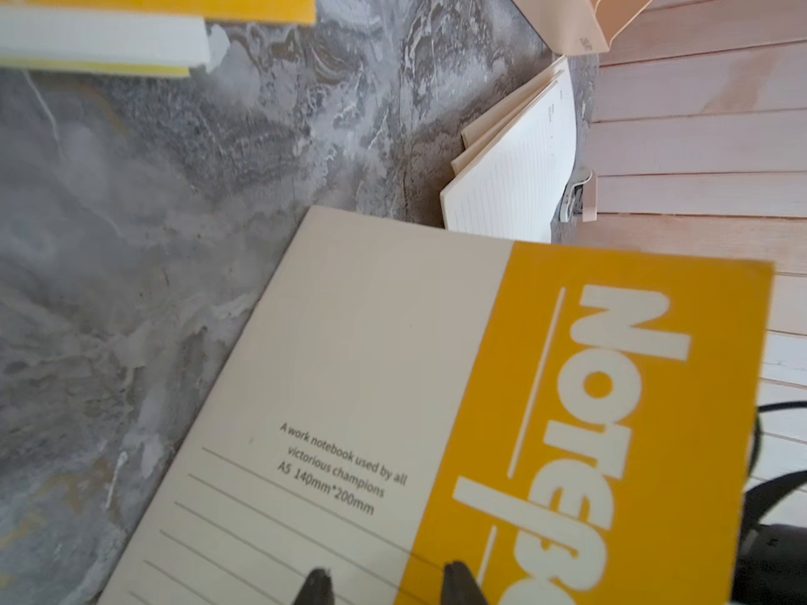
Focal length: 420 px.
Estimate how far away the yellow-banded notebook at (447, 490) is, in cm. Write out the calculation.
True size ~ 14.4 cm
Edge pixels: (175, 457), (736, 527)
Size in the image = sqrt((736 - 175)**2 + (527 - 457)**2) = 565 px
Depth = focal length * true size / size in the image = 420 * 14.4 / 565 = 10.7 cm
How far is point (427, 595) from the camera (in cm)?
9.7
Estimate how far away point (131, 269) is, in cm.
11.2
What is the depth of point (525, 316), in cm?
11.7
